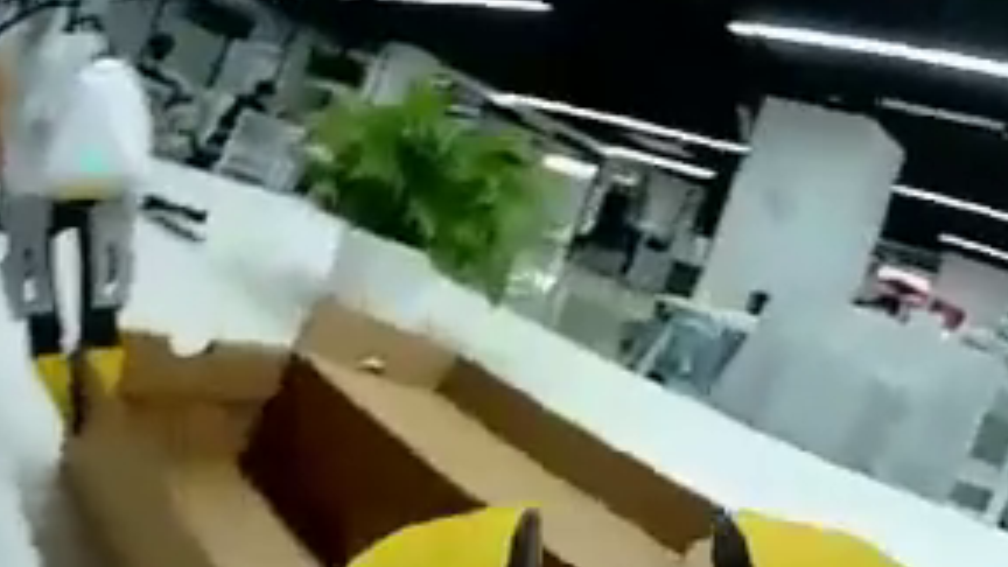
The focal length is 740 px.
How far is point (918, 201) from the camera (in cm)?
530.3
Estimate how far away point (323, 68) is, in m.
5.381
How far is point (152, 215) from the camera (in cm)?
101.9
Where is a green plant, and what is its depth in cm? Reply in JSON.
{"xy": [446, 187], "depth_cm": 91.0}
